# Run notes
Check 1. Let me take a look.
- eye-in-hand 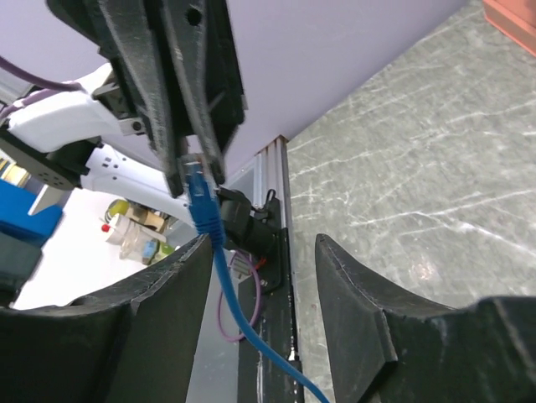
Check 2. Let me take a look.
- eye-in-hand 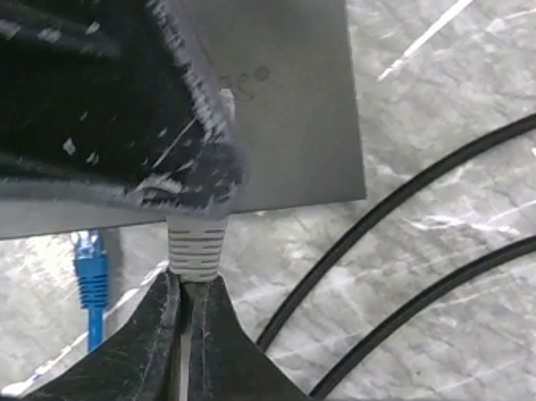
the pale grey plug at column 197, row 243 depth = 5.2 inches
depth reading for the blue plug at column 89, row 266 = 10.1 inches
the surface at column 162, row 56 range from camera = 3.3 inches
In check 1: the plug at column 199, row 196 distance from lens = 5.6 inches
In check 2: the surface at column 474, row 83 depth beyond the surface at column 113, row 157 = 7.4 inches
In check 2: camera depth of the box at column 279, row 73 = 9.8 inches
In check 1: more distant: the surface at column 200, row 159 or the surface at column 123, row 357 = the surface at column 200, row 159
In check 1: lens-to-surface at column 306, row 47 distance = 25.7 inches
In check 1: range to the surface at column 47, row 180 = 18.0 inches
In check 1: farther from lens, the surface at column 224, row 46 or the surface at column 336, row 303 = the surface at column 224, row 46
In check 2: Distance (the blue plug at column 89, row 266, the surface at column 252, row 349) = 6.9 inches
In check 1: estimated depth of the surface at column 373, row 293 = 3.2 inches
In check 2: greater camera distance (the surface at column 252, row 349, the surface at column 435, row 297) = the surface at column 435, row 297
